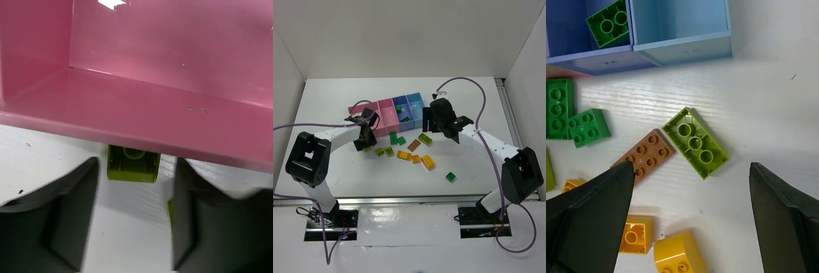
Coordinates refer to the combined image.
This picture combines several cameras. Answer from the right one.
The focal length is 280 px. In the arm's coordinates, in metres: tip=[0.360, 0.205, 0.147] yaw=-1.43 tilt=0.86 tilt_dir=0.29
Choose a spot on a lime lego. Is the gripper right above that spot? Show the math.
Lime lego: pixel (695, 142)
Spot straight below the gripper: (716, 151)
Gap right in the picture: about -0.021 m
Gap up in the picture: about 0.008 m
Picture right, in the arm's axes = (cos(yaw), sin(yaw)) = (cos(-1.43), sin(-1.43)) = (0.140, -0.990)
Picture up, in the arm's axes = (-sin(yaw), cos(yaw)) = (0.990, 0.140)
Move = gap right * picture right + gap up * picture up = -0.021 * (0.140, -0.990) + 0.008 * (0.990, 0.140) = (0.005, 0.022) m
New position = tip + move = (0.360, 0.205) + (0.005, 0.022) = (0.365, 0.227) m
Length of the move = sqrt(0.005^2 + 0.022^2) = 0.023 m
Lined up (within 0.02 m)? 0.023 >= 0.02, so no
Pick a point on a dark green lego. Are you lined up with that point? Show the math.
Dark green lego: pixel (608, 23)
Spot straight below the gripper: (716, 151)
Gap right in the picture: about -0.103 m
Gap up in the picture: about 0.122 m
Picture right, in the arm's axes = (cos(yaw), sin(yaw)) = (cos(-1.43), sin(-1.43)) = (0.140, -0.990)
Picture up, in the arm's axes = (-sin(yaw), cos(yaw)) = (0.990, 0.140)
Move = gap right * picture right + gap up * picture up = -0.103 * (0.140, -0.990) + 0.122 * (0.990, 0.140) = (0.106, 0.119) m
New position = tip + move = (0.360, 0.205) + (0.106, 0.119) = (0.466, 0.324) m
Length of the move = sqrt(0.106^2 + 0.119^2) = 0.159 m
Lined up (within 0.02 m)? 0.159 >= 0.02, so no
